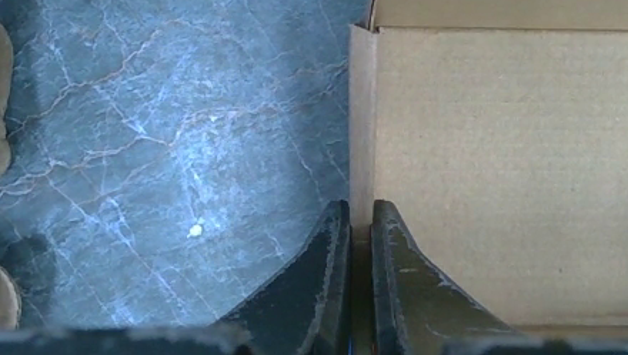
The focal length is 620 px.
In terms of distance to the camera, between the spot at pixel (388, 341) and the spot at pixel (534, 124) the larger belongs to the spot at pixel (534, 124).
The spot at pixel (196, 317) and the spot at pixel (534, 124) are 11 cm apart.
The vector from the spot at pixel (388, 341) to the spot at pixel (157, 253) has a length of 12 cm.
The distance between the lens and the spot at pixel (540, 36) is 16 cm.
Seen from the camera, the spot at pixel (401, 311) lies at a depth of 8 cm.
